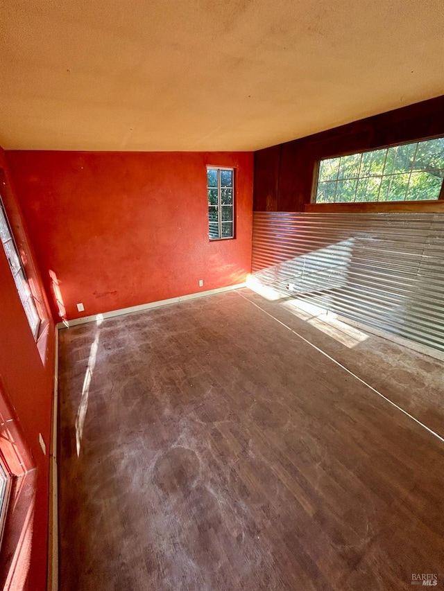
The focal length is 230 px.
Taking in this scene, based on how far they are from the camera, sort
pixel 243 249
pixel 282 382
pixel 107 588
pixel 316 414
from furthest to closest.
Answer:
pixel 243 249 > pixel 282 382 > pixel 316 414 > pixel 107 588

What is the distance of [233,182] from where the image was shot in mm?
4664

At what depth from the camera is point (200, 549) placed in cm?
133

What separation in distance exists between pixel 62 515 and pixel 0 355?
1109 millimetres

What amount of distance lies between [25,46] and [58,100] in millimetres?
664

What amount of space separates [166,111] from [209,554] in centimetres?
313

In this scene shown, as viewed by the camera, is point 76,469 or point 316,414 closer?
point 76,469

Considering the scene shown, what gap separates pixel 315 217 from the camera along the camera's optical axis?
12.4 feet

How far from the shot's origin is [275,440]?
192 centimetres

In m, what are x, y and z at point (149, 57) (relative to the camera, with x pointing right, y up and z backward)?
(-0.38, 1.24, -1.22)

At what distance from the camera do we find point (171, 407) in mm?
2279

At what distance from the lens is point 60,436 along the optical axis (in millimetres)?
2023

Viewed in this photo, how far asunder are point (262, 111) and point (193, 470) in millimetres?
3162

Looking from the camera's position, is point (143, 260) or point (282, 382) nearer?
point (282, 382)

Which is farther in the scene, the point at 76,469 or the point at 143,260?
the point at 143,260

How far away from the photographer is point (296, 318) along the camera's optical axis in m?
3.96

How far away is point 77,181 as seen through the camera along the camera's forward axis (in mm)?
3340

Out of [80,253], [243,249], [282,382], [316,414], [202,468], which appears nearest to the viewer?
[202,468]

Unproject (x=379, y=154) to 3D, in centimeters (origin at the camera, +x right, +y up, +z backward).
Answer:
(194, 173, -287)

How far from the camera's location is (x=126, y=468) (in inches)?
69.1

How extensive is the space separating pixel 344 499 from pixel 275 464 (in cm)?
46

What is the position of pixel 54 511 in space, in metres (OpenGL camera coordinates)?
(-1.06, -1.36, -1.47)

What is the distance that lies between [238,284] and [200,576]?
4.62 meters
